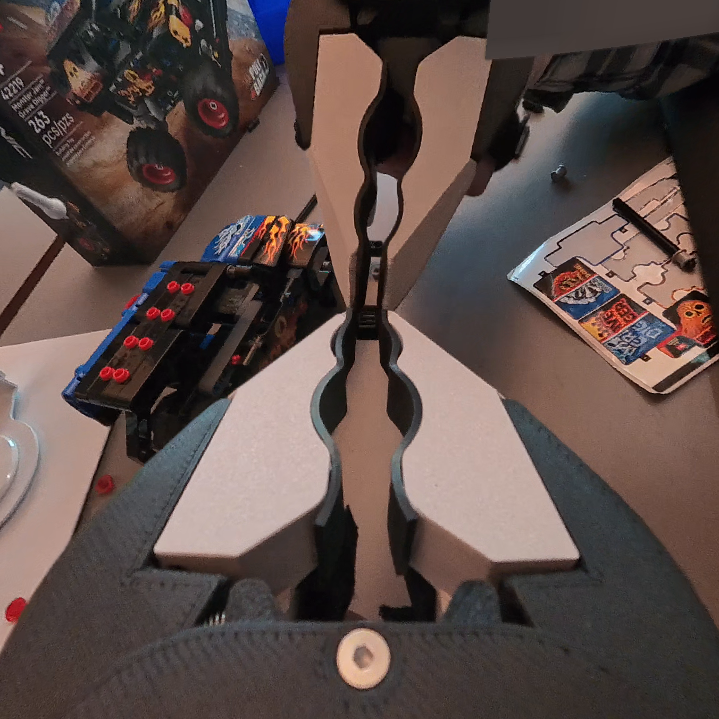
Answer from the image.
Of pixel (274, 122) and pixel (82, 391), the one nearer the lens is pixel (82, 391).
Of pixel (351, 570) and pixel (109, 299), the one nearer the lens is pixel (351, 570).
Of pixel (23, 35) and pixel (115, 294), the one nearer the lens is pixel (23, 35).
